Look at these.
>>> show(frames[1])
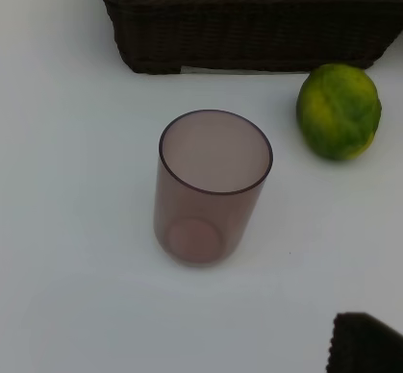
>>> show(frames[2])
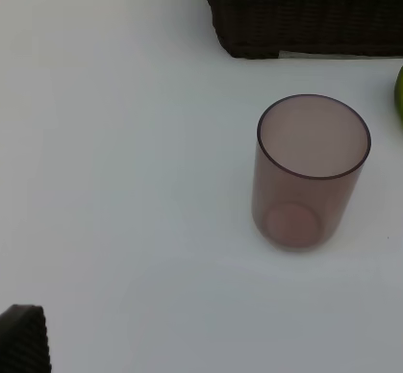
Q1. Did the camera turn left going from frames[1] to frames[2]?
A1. yes

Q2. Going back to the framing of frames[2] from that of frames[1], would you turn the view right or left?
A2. left

